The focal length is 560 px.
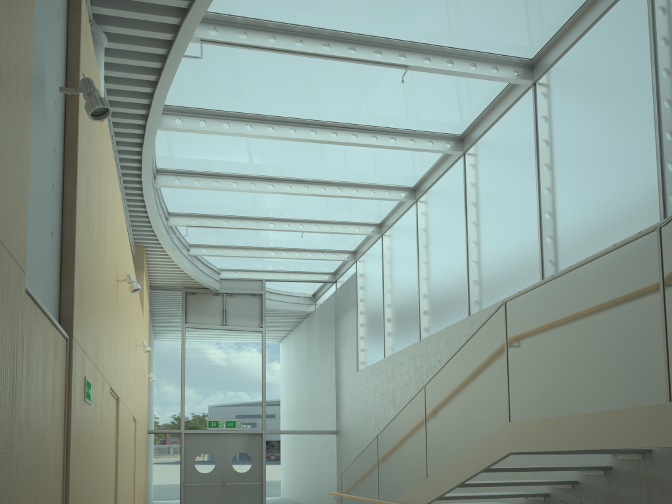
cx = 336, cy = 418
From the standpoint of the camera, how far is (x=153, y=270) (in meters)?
12.3

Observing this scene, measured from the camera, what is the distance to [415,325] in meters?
10.1

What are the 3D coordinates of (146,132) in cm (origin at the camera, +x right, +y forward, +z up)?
(-228, 672, 345)

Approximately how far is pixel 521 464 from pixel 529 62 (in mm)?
4870

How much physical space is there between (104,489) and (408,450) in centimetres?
331

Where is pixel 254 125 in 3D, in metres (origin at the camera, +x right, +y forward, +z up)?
(-1.09, 7.53, 3.97)

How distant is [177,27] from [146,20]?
28 cm

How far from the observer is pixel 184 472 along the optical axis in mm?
13522

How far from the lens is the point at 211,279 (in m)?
13.6

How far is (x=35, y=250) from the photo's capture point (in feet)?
8.22

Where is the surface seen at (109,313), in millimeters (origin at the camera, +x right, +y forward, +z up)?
(-1965, 4846, 917)

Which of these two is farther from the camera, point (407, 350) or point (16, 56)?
point (407, 350)

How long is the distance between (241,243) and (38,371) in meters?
10.6

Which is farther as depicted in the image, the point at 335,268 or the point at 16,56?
the point at 335,268

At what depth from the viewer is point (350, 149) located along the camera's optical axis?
8522 millimetres

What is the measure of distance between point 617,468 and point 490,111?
5.28m

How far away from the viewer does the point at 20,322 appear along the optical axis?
77.9 inches

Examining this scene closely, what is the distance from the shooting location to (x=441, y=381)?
223 inches

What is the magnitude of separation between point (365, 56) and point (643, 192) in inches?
131

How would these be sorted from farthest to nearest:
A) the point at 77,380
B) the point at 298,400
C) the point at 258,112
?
the point at 298,400, the point at 258,112, the point at 77,380

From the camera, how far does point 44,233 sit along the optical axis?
8.79 ft

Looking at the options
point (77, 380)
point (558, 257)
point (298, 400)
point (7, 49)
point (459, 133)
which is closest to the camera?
point (7, 49)

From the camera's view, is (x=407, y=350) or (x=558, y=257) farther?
(x=407, y=350)
